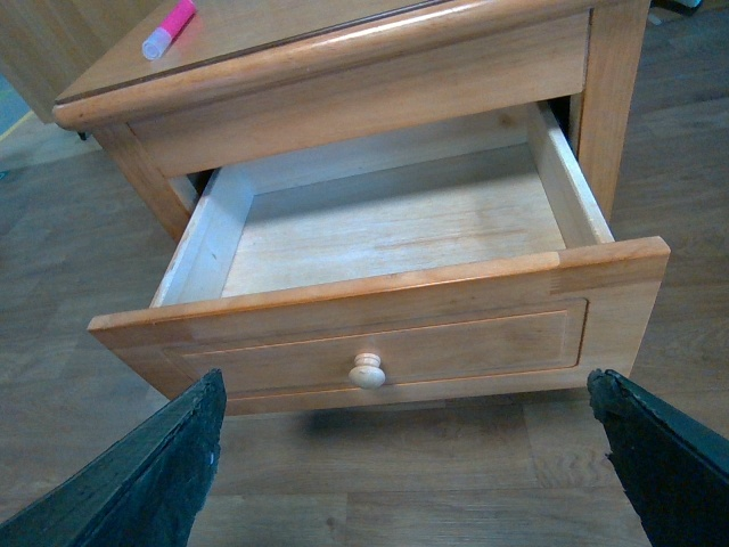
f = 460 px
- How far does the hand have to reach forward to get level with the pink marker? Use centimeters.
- roughly 37.7 centimetres
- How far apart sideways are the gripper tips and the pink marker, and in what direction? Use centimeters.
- left 18.6 centimetres
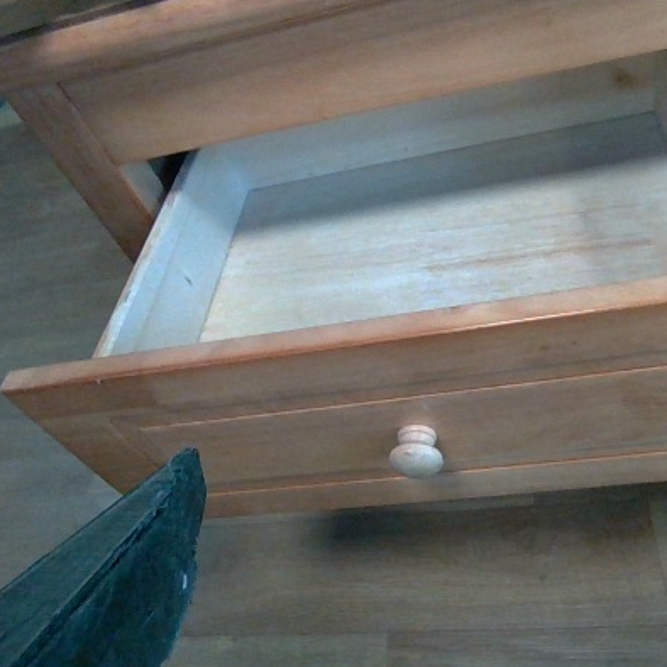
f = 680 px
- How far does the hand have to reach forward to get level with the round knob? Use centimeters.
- roughly 15.6 centimetres
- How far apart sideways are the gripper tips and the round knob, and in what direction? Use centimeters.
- left 0.7 centimetres
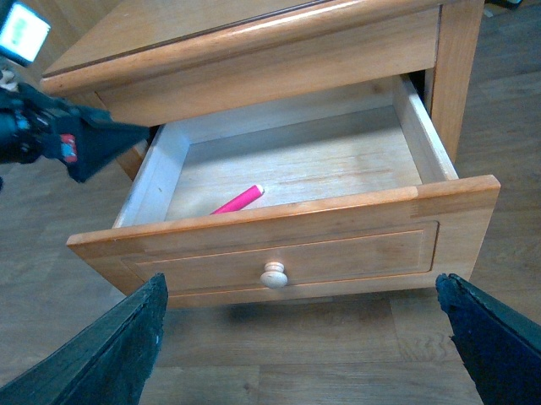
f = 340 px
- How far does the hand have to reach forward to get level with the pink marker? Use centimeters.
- roughly 30.2 centimetres
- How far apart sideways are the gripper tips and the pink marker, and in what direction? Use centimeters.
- left 4.2 centimetres
